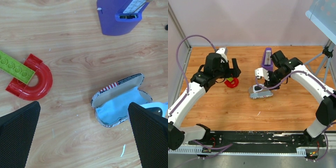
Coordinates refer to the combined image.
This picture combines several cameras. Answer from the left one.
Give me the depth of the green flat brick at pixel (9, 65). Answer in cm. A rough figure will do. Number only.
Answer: 31
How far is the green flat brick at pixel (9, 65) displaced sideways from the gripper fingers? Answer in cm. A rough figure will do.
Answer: 16 to the left
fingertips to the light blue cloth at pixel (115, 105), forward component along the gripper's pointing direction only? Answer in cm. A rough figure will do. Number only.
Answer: 13
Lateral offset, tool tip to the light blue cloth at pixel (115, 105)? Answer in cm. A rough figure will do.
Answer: 8 to the right
